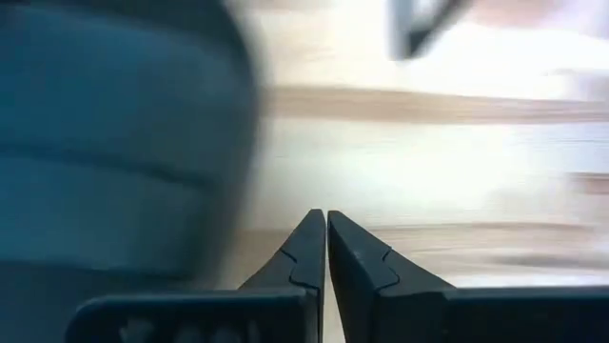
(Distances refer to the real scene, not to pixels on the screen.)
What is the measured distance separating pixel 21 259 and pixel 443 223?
0.20 meters

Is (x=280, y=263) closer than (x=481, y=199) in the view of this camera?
Yes

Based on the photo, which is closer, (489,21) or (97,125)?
(97,125)

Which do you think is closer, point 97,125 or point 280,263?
point 280,263

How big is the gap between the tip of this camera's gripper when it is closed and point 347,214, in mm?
48

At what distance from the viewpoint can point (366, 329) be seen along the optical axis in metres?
0.07

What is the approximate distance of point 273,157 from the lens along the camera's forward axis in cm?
15.6

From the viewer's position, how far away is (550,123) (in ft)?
0.61

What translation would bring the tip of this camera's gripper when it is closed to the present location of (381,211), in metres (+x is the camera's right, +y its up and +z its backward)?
(0.029, -0.002, -0.048)

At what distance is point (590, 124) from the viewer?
0.621ft

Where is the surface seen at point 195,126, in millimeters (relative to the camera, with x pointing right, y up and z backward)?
(-54, 22, -156)

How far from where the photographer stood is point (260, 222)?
0.492 ft

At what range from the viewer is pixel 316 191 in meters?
0.15

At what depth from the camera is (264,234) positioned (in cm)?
14.9

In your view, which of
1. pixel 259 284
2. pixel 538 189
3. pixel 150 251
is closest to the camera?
pixel 259 284

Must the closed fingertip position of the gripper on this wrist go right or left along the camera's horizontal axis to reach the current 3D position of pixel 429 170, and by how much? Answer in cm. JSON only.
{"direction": "right", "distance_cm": 5.8}

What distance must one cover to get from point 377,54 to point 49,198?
183 millimetres

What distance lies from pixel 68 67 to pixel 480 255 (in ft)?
0.76

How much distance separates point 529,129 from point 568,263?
78mm

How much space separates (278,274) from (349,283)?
0.081 feet

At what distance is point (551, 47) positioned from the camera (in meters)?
0.20

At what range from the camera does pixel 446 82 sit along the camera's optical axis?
180mm

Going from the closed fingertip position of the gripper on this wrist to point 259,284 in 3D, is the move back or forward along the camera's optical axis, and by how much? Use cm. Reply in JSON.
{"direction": "back", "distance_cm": 5.1}

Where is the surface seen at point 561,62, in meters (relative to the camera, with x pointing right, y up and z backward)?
(0.166, 0.069, -0.196)

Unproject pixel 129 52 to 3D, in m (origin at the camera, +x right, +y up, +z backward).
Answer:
(-0.089, 0.061, -0.158)

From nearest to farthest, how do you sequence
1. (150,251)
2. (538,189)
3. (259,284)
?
(259,284) → (150,251) → (538,189)
